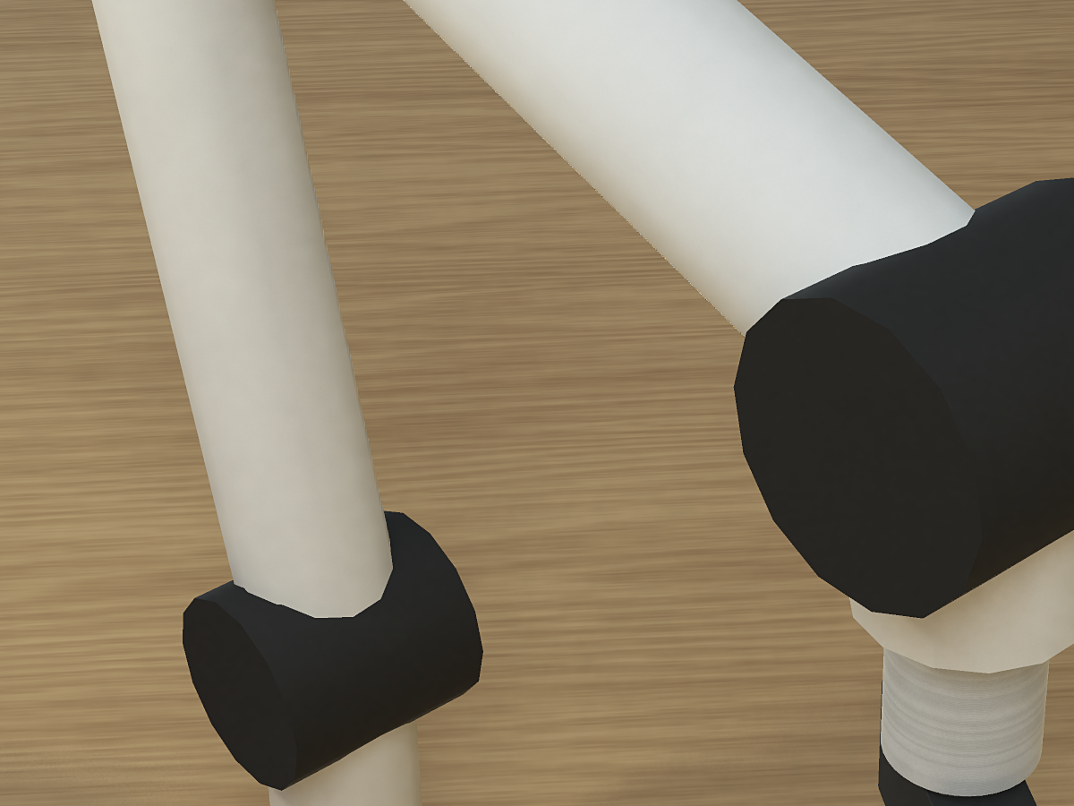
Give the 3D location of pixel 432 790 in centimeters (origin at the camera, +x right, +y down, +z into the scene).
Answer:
(-5.4, 20.2, 125.1)

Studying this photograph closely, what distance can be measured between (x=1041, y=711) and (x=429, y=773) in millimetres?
605

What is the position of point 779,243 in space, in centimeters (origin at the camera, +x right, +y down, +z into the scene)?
(6.6, -4.4, 65.6)

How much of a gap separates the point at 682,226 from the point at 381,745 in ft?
1.47

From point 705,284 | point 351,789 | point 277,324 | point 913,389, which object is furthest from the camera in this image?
point 351,789

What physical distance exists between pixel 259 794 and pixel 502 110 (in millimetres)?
784

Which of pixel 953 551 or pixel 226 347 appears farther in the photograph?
pixel 226 347

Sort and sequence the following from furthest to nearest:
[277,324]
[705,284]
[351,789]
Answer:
[351,789]
[277,324]
[705,284]

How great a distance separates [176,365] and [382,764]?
58.2 cm

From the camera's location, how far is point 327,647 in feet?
3.34

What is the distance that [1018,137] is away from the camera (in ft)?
6.03

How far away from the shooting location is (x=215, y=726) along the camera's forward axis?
42.50 inches

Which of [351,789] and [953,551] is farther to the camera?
[351,789]

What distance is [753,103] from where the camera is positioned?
673 millimetres

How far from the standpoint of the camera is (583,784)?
1252 millimetres

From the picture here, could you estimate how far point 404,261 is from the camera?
5.582ft

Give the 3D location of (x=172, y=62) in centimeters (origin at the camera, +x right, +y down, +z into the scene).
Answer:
(-14.1, -13.2, 92.8)

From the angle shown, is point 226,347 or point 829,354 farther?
point 226,347

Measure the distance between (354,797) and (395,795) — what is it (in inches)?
0.88

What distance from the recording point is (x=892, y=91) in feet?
6.26

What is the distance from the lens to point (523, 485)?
1.47 m

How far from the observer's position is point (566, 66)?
2.302ft

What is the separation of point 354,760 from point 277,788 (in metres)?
0.04
